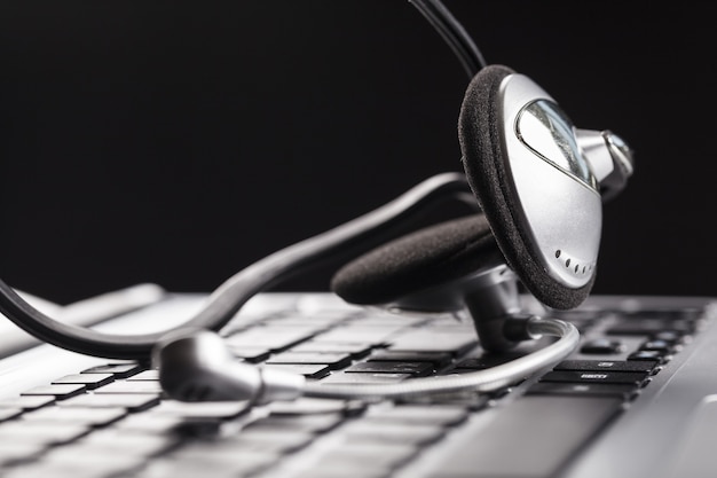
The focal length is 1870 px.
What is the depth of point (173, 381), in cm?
36.7
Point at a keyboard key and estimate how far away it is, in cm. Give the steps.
Position in the image: (584, 389)
Endpoints: (529, 388), (637, 391)
Size in pixels = √((637 - 529)² + (391 - 388)²) = 108 px
Actual size ≈ 2.3 cm
Depth = focal length × actual size / size in pixels = 1870 × 2.3 / 108 = 39.8 cm
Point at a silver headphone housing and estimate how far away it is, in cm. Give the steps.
Position in the image: (551, 181)
Endpoints: (517, 73), (583, 284)
Size in pixels = √((583 - 517)² + (284 - 73)²) = 221 px
Actual size ≈ 5.1 cm
Depth = focal length × actual size / size in pixels = 1870 × 5.1 / 221 = 43.2 cm
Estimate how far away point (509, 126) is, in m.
0.420
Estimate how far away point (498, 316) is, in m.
0.459
